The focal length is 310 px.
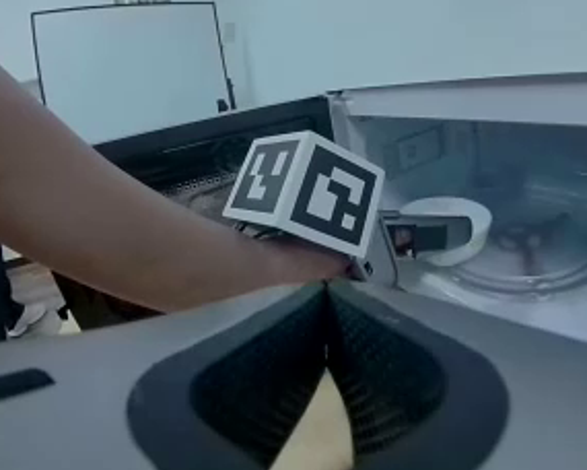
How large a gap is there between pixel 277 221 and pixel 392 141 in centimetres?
28.7

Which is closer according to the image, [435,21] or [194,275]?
[194,275]

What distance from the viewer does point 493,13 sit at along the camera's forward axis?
50.1cm

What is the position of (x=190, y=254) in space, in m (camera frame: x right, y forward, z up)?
(-0.059, 0.183, -0.013)

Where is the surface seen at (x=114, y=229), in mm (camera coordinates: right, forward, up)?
(-98, 167, -2)

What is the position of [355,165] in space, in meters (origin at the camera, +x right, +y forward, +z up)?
(0.040, 0.197, 0.044)

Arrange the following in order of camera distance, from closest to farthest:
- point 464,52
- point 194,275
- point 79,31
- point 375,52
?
point 194,275 < point 464,52 < point 375,52 < point 79,31

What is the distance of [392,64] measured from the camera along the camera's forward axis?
0.87 meters

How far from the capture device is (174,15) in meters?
1.63

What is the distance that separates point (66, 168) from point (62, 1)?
278.1cm

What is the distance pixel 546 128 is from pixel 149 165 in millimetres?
510

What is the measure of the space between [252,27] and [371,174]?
2.03 m

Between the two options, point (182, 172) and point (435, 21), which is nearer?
point (182, 172)

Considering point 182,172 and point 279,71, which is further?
point 279,71

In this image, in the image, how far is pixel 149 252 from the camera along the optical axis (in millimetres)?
175

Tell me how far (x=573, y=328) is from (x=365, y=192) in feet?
0.66

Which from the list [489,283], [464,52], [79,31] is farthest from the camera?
[79,31]

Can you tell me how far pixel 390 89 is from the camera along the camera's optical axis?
0.24 meters

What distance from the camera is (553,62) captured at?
0.45 m

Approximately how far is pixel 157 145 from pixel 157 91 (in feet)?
6.21

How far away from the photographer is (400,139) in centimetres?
40.3

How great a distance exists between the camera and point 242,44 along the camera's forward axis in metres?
2.00

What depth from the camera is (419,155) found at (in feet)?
1.41
